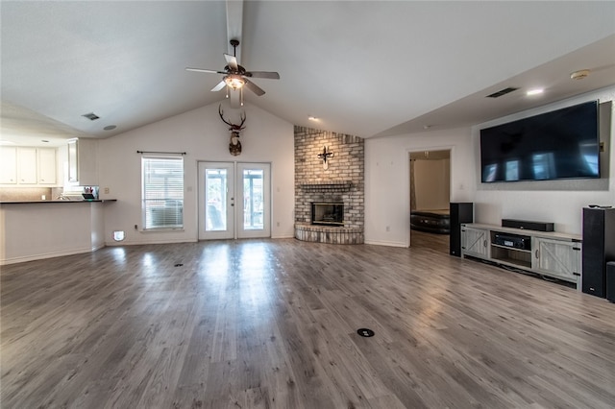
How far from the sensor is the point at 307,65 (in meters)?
4.07

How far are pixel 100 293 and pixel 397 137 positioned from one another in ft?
19.4

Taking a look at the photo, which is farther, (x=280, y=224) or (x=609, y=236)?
(x=280, y=224)

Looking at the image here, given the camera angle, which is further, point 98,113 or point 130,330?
point 98,113

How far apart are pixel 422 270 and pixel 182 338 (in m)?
3.43

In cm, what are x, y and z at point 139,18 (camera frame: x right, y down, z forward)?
(-183, -203, 297)

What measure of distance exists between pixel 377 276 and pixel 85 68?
472 cm

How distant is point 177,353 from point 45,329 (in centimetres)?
139

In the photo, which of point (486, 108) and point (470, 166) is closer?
point (486, 108)

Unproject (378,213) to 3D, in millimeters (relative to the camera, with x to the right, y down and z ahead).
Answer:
(1657, 214, 6391)

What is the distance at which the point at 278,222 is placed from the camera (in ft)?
23.9

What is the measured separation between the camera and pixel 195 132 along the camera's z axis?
22.2ft

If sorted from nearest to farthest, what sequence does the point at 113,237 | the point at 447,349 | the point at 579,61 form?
the point at 447,349 < the point at 579,61 < the point at 113,237

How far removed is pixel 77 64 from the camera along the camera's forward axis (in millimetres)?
3340

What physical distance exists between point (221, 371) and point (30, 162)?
8.27 m

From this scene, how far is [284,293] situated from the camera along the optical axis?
3.23 metres

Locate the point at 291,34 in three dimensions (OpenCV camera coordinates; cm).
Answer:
(-20, -217, 346)

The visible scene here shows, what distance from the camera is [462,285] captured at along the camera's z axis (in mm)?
3502

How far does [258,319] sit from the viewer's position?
258 cm

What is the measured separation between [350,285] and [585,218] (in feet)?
9.53

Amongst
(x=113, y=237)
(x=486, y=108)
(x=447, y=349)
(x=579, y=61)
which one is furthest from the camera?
(x=113, y=237)

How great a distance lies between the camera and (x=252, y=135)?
710 cm

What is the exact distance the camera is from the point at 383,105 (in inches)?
177
